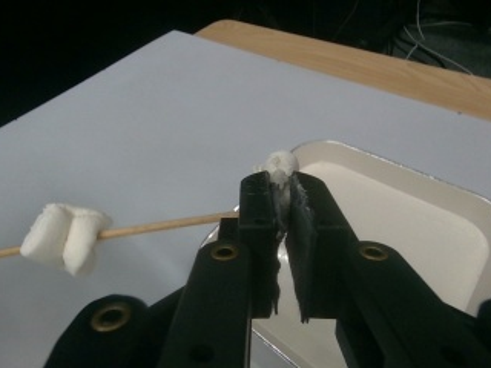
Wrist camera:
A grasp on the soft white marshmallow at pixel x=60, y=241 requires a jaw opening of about 0.019 meters.
